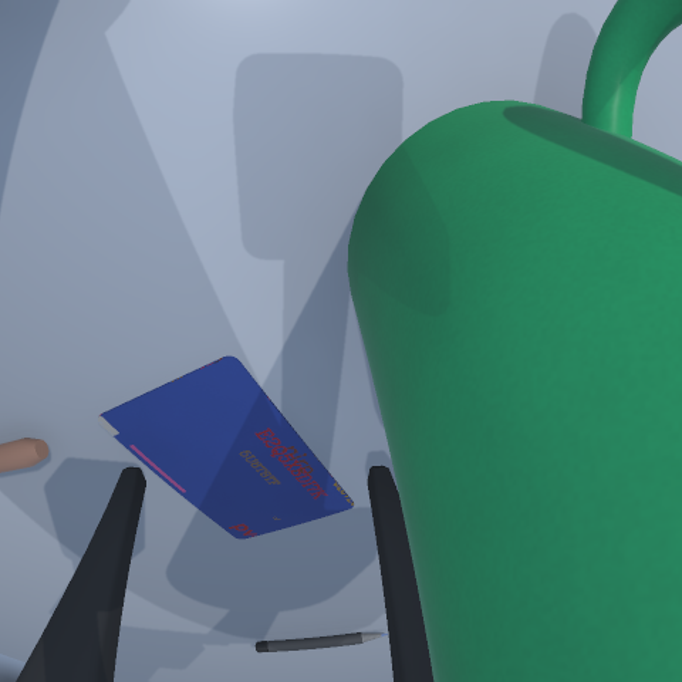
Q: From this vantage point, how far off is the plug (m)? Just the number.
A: 0.134
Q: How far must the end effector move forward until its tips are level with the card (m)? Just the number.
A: 0.008
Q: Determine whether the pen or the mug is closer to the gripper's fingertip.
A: mug
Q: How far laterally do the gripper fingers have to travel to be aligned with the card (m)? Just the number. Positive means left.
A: +0.009
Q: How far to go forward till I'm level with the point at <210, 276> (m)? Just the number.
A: 0.011
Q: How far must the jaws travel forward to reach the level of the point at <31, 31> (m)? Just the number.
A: 0.013
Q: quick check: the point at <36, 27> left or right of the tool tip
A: left
